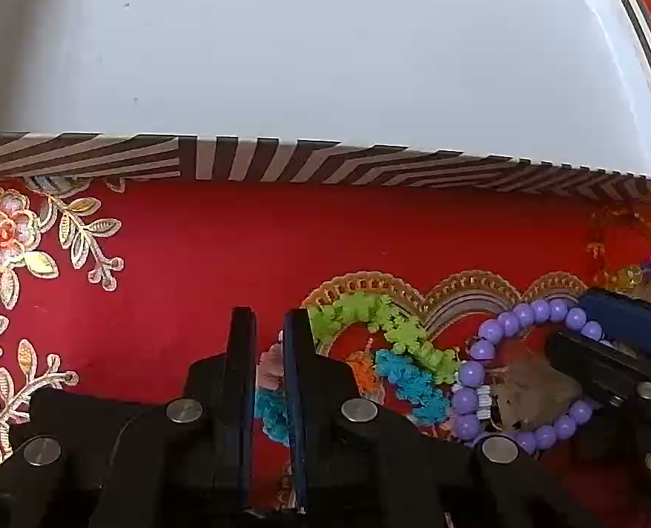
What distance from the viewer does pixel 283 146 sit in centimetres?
11.2

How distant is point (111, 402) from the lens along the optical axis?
11.4cm

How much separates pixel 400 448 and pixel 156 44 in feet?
0.495

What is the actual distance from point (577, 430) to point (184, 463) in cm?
16.0

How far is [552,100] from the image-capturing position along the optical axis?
194mm

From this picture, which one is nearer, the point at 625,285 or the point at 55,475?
the point at 55,475

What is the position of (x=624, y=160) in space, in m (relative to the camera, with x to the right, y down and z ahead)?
(0.164, -0.050, 0.205)

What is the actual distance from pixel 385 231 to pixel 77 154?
10.4cm

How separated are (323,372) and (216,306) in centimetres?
5.6

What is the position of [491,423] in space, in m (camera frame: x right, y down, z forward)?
(0.060, 0.057, 0.149)

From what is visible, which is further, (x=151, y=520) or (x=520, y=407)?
(x=520, y=407)

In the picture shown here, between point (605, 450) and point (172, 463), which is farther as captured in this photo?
point (605, 450)

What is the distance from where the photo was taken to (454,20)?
0.184 m

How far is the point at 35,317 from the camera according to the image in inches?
4.88

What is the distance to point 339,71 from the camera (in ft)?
0.534

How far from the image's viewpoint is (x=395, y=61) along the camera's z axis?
0.560 feet

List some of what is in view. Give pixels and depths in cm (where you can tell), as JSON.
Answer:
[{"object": "striped-rim white tray", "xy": [346, 169], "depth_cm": 13.4}, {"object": "fuzzy green-and-teal bracelet", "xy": [405, 332]}, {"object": "brown pendant", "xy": [524, 391], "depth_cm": 15.2}]

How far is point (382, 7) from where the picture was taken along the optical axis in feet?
0.571
